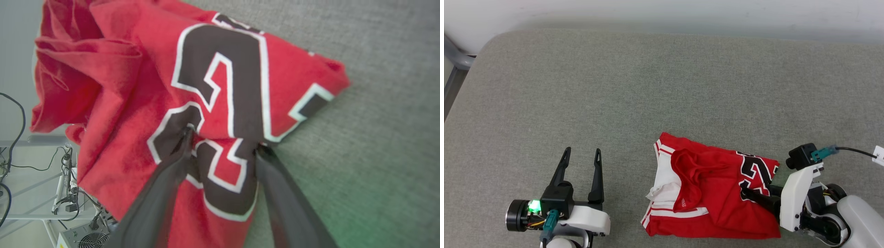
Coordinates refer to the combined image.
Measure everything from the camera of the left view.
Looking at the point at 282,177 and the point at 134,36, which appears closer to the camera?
the point at 282,177

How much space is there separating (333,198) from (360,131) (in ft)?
0.107

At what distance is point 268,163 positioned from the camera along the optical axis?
0.078 m

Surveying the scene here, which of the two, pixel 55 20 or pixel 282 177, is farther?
pixel 55 20

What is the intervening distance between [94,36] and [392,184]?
0.185 m

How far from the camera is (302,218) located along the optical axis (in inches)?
2.33

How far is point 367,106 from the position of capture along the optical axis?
7.0 cm

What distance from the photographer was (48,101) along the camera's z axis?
0.354ft

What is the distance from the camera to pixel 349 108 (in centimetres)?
7.3

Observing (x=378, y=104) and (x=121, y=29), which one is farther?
(x=121, y=29)

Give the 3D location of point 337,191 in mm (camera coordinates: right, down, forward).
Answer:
(55, 32, 75)

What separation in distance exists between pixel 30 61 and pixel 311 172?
0.485 metres

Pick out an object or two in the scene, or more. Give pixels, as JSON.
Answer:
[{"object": "fan-fronted box", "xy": [86, 237]}, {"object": "garment", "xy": [137, 86]}]

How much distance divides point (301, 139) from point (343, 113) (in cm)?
2.1

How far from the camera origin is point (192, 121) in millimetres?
102

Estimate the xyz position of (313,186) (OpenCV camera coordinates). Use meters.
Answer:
(0.046, 0.031, 0.080)

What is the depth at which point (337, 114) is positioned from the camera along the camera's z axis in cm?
7.5

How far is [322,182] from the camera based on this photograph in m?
0.078
